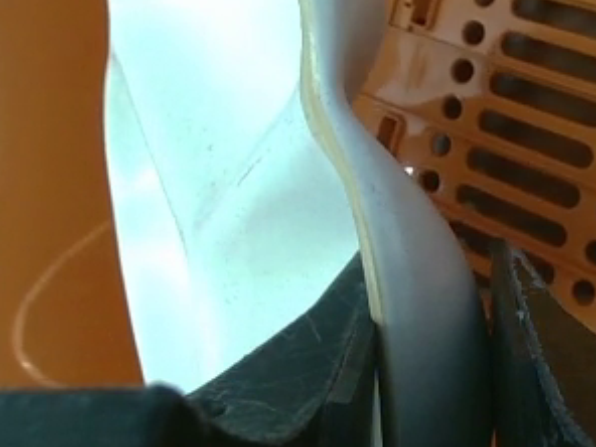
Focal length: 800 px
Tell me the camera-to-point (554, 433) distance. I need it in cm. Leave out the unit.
7.1
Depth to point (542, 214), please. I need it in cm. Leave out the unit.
29.2
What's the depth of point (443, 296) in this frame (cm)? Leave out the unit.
11.3
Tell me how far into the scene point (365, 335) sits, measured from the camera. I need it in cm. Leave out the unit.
10.2
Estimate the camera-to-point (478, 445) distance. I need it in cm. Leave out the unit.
11.5
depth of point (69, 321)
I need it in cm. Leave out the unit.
34.1
